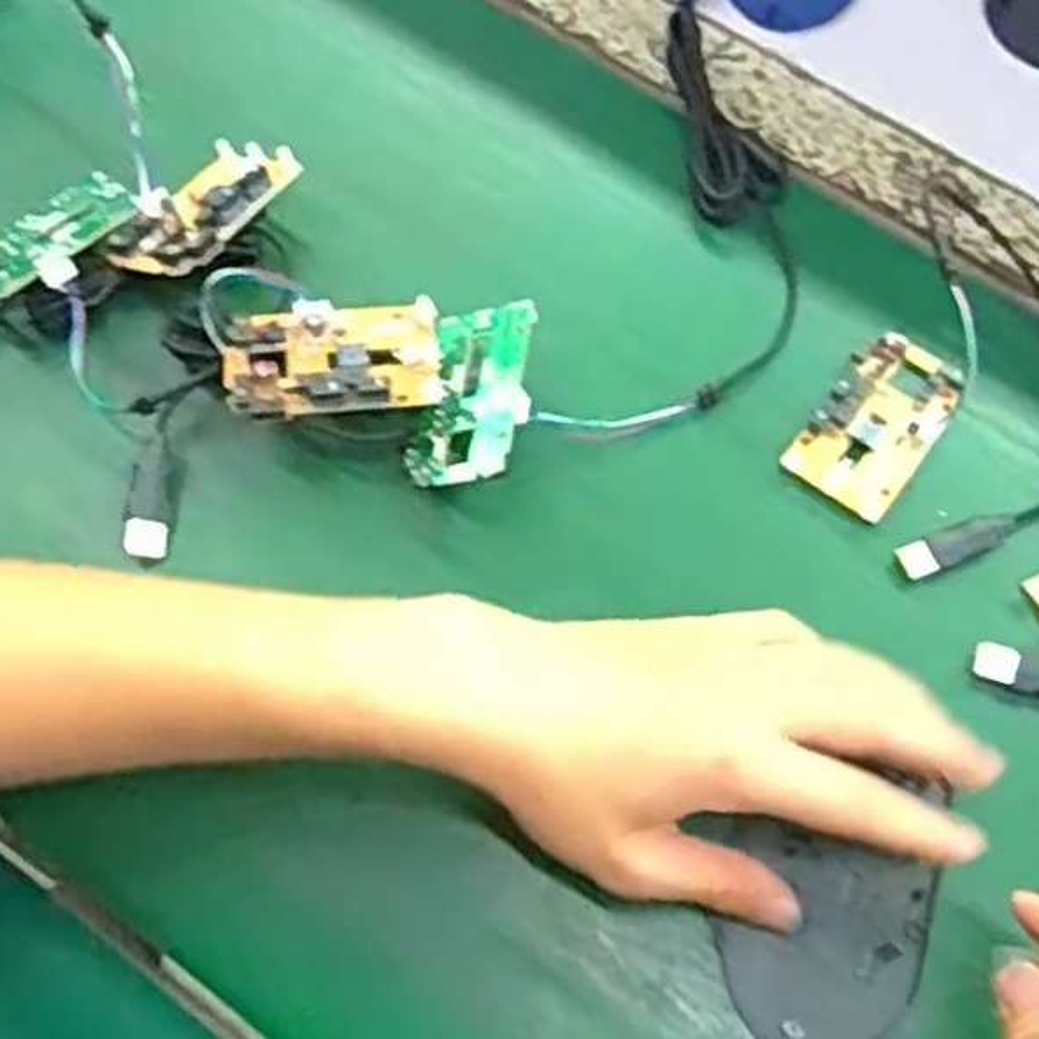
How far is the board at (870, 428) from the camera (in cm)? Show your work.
Endpoints: (926, 350), (824, 497)
Actual size ≈ 7.2 cm
Apparent size = √((926 - 824)² + (497 - 350)²) = 179 px
Focal length ≈ 1210 px
Distance = focal length × actual size / apparent size = 1210 × 7.2 / 179 = 48.7 cm
